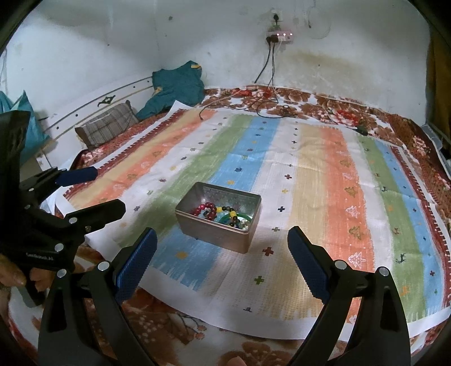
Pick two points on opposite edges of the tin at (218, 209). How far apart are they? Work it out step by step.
Physical span ~ 11.6 cm
Edges: (208, 243), (225, 187)
Span in the image = sqrt((225 - 208)**2 + (243 - 187)**2) = 59 px
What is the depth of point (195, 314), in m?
0.197
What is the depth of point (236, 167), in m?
0.503
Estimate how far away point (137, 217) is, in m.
0.372
